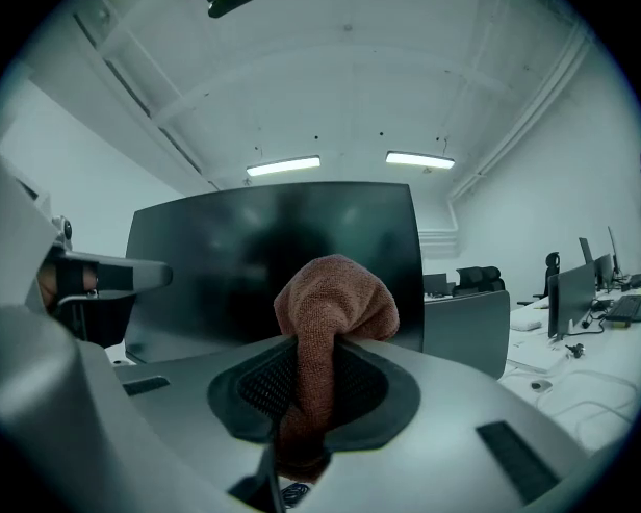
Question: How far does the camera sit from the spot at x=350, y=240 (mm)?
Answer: roughly 223 millimetres

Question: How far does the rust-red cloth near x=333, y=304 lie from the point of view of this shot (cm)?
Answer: roughly 9.4 centimetres

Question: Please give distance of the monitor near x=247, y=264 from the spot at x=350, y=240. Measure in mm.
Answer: roughly 158 millimetres

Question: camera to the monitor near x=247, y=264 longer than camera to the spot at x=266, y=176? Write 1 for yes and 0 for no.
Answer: 0

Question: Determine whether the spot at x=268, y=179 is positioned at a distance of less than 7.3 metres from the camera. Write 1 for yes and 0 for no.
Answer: 1

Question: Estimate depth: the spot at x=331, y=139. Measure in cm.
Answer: roughly 222.6 centimetres

